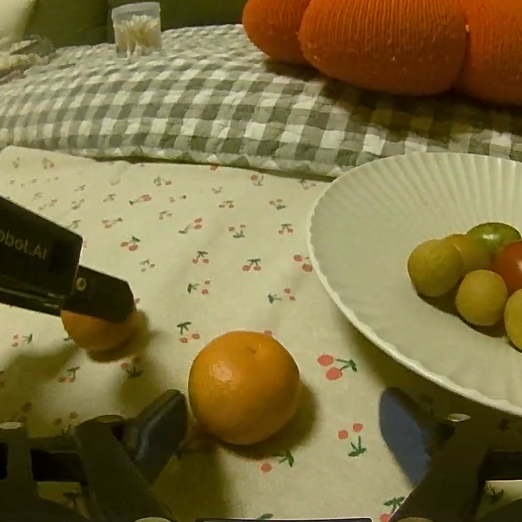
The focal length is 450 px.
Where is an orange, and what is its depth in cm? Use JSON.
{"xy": [245, 379], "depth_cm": 15.1}
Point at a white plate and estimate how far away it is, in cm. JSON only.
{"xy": [386, 205], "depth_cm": 24.4}
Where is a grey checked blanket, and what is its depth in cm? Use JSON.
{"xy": [205, 99], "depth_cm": 36.1}
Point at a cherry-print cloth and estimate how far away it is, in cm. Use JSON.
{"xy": [209, 246], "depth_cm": 26.4}
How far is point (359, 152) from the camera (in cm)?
31.2
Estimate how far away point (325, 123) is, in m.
0.326
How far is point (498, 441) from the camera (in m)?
0.081
